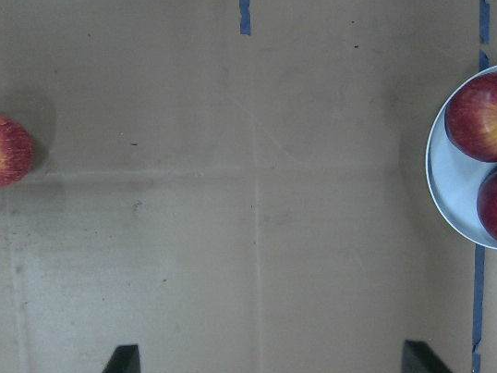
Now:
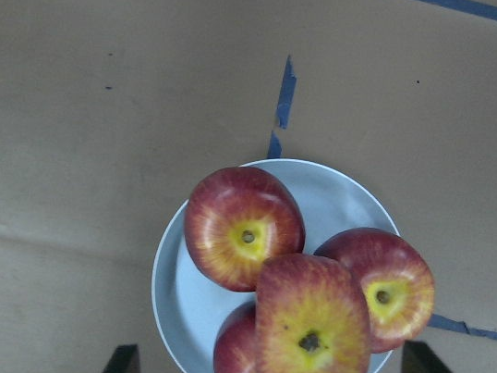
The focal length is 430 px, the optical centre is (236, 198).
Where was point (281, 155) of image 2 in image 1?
[490, 63]
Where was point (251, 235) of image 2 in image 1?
out of view
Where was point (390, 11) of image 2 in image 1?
out of view
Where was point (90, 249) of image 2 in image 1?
[367, 166]
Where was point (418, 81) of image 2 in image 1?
out of view
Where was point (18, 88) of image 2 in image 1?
[292, 63]
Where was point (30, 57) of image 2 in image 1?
[297, 39]
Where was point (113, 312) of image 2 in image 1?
[391, 207]
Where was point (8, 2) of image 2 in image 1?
[273, 2]
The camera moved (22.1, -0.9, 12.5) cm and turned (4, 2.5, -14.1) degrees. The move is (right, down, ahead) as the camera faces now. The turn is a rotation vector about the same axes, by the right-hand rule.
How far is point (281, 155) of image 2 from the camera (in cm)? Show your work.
Same point in image 1: (490, 63)
Lens distortion: small
Corrected for the turn = (490, 63) rotated by (-4, -2.5, 14.1) degrees = (483, 159)
Parallax in x = 483 − 281 = 202 px
Pixels from centre = 483 − 236 = 247 px
Depth = (focal length × move right − pixels from centre × move ahead) ÷ parallax = (430 × 22.1 − 247 × 12.5) ÷ 202 = (9503 − 3087.5) ÷ 202 = 6415.5 ÷ 202 = 31.8 cm
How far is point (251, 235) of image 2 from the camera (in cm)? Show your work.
Same point in image 1: out of view, so can't triangulate
Estimated depth ≈ 24.9 cm
